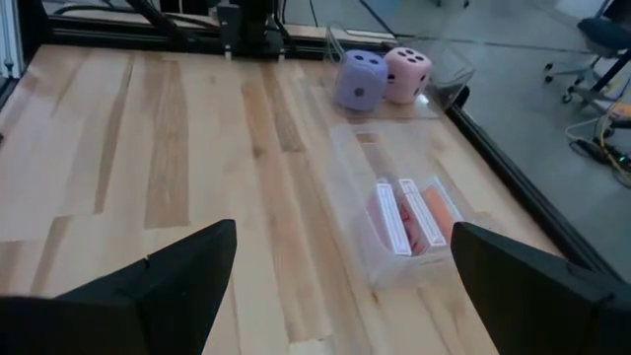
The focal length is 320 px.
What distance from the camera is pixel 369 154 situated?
0.520 meters

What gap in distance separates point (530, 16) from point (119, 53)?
6.137 metres

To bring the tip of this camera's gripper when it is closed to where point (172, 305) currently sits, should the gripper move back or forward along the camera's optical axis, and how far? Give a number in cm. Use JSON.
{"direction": "back", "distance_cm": 4.0}

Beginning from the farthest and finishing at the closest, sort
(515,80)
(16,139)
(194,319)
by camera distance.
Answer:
(515,80) → (16,139) → (194,319)

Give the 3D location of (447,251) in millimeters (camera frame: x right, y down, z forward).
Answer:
(135, 73, 329)

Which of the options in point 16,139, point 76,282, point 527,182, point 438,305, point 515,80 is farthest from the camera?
point 515,80

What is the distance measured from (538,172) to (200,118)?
2364mm

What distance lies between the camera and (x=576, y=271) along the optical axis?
70 millimetres

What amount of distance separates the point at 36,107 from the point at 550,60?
4.795 metres

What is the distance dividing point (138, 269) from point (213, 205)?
1.097ft

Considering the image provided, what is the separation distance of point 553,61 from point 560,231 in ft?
14.413

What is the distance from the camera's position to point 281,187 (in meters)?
0.433

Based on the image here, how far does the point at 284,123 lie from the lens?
1.739ft

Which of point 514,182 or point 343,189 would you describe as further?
point 514,182

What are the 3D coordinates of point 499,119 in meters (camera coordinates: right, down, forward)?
(1.474, -0.488, 2.560)

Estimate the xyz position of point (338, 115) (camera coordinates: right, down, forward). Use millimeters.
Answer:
(41, -116, 578)

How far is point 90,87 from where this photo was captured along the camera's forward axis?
1.632 feet

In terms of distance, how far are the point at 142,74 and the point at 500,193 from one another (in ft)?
2.070

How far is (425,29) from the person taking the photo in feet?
12.165

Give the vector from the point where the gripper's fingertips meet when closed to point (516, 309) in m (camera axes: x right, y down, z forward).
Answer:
(0.038, 0.013, -0.031)

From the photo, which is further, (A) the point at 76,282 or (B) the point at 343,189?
(B) the point at 343,189

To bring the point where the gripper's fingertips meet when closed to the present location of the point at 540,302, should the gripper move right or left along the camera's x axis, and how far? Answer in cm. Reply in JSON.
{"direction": "right", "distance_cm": 3.9}

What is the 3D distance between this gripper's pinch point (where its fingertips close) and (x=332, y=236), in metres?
0.291

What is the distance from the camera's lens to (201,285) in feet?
0.269

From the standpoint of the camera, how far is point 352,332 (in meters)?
0.320

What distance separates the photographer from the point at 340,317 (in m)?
0.329

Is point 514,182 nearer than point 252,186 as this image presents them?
No
